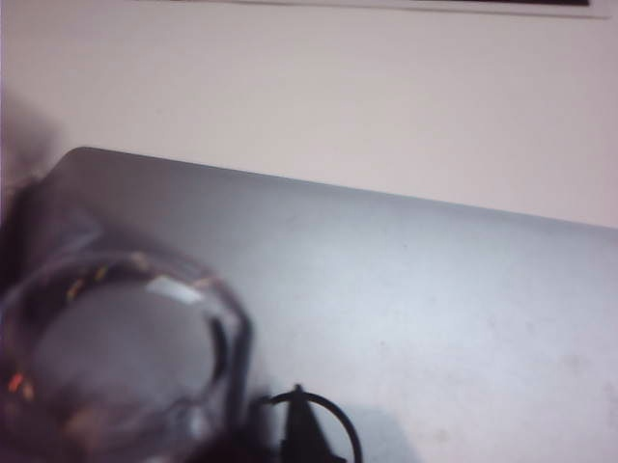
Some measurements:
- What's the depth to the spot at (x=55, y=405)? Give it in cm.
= 14.7
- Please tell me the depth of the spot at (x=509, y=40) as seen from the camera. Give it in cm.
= 30.9
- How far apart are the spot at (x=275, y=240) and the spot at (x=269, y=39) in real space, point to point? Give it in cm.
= 21.3
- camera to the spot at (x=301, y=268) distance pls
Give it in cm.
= 17.7
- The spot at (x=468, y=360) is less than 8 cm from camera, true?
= No
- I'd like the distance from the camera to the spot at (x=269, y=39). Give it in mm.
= 337
